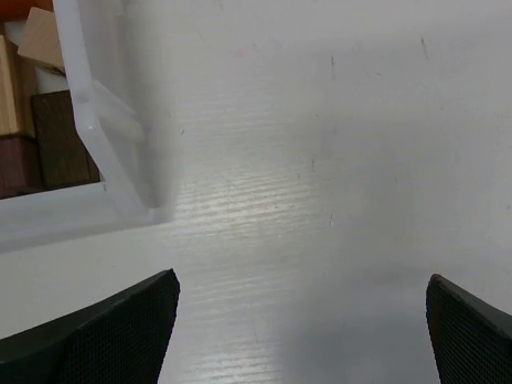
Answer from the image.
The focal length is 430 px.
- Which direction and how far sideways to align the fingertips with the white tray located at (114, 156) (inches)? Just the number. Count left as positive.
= 4.1
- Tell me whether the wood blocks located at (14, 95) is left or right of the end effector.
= left
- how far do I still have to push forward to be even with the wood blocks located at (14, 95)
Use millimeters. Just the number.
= 141
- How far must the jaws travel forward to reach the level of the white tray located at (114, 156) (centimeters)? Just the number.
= 9.6
